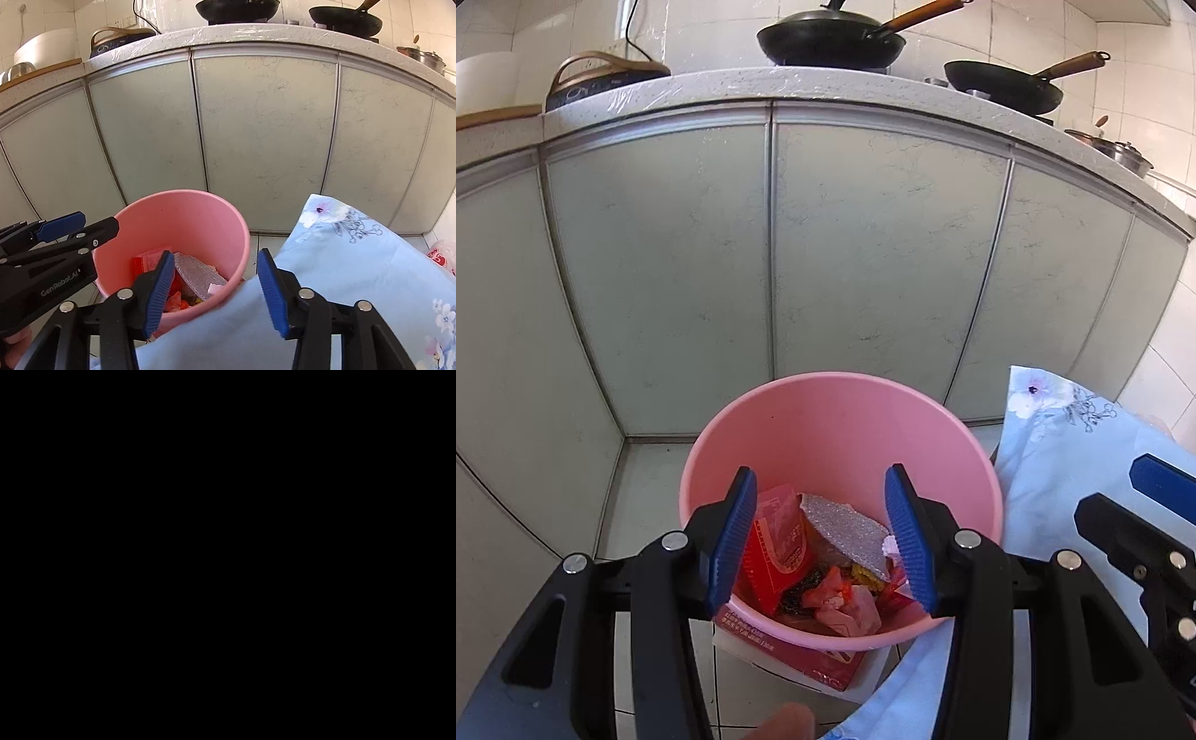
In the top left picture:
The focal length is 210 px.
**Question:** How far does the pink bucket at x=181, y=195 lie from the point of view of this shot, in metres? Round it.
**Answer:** Approximately 0.35 m

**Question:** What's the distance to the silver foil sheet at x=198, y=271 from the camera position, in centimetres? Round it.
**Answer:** Approximately 37 cm

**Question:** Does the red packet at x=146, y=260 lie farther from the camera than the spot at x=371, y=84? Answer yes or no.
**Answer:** No

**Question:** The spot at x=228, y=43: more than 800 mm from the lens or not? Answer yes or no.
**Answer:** No

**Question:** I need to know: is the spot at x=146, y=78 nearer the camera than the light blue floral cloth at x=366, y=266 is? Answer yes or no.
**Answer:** No

